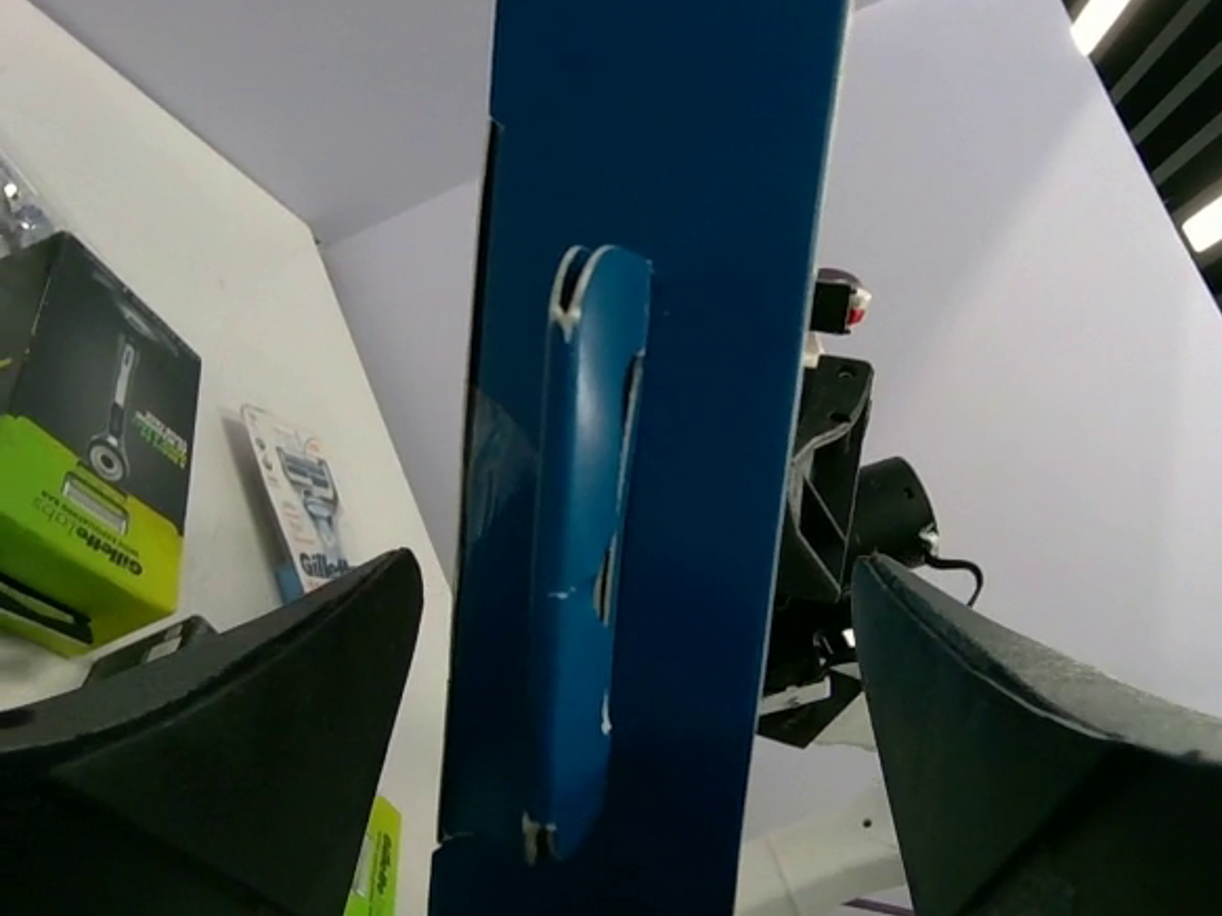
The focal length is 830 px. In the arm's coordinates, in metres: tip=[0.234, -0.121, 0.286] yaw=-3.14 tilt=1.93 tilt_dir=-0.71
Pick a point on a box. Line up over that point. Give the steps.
Box: at (99, 382)
Where the gripper would land: left of the image
Offset right in the image ~ -0.171 m, after correcting for the viewing angle (in raw pixels, the point is right of the landing spot)
Offset up in the image ~ 0.225 m
Image right, in the arm's axes = (cos(yaw), sin(yaw)) = (cos(-3.14), sin(-3.14)) = (-1.000, -0.002)
Image up, in the arm's axes = (-sin(yaw), cos(yaw)) = (0.002, -1.000)
Move = offset right * image right + offset up * image up = -0.171 * (-1.000, -0.002) + 0.225 * (0.002, -1.000) = (0.171, -0.225) m
Target = tip + move = (0.234, -0.121) + (0.171, -0.225) = (0.405, -0.346) m
Length of the move = sqrt(0.171**2 + (-0.225)**2) = 0.283 m
Lined up to begin with (within 0.02 m)? 0.283 >= 0.02, so no
